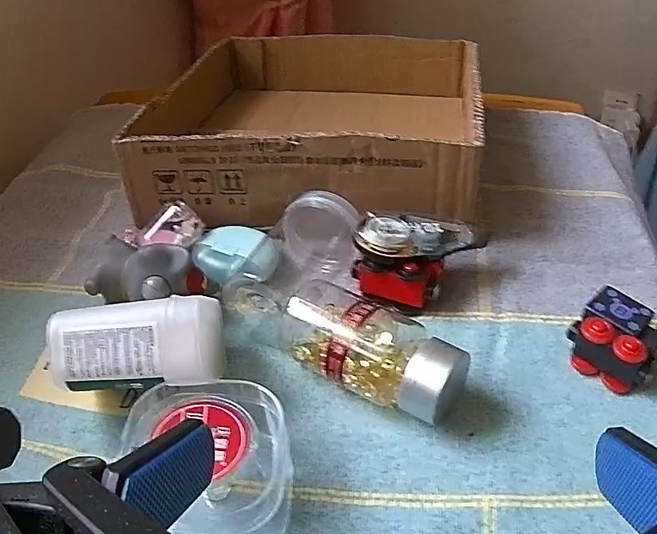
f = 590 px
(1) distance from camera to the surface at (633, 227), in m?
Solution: 0.415 m
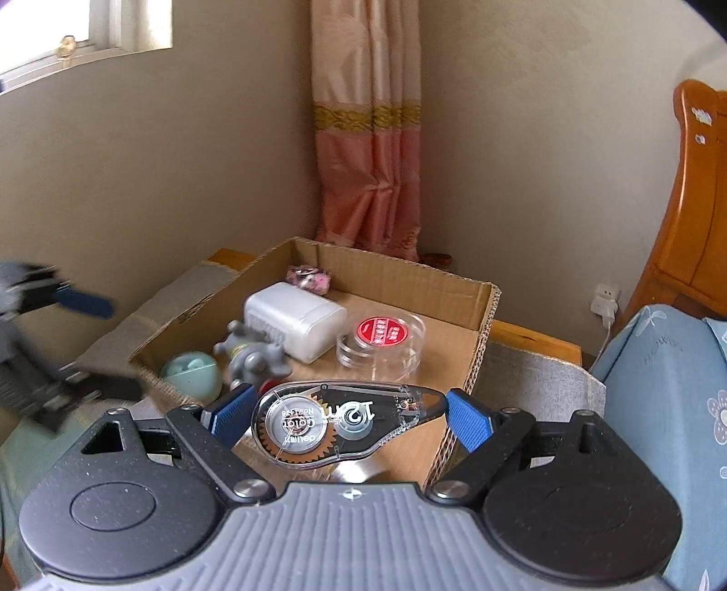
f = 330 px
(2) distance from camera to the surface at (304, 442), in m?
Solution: 0.119 m
